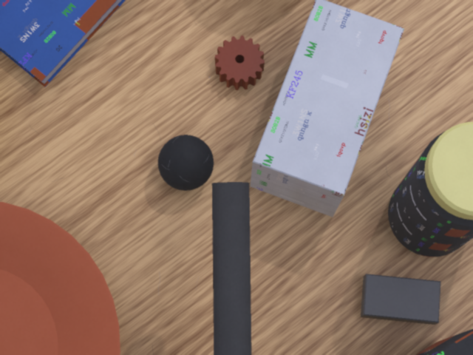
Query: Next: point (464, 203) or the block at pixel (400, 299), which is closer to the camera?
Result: point (464, 203)
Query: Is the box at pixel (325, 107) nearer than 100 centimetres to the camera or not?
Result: yes
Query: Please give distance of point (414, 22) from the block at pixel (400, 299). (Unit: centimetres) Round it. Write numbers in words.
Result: twenty-one centimetres
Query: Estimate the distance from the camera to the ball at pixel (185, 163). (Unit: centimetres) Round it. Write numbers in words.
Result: sixty-eight centimetres
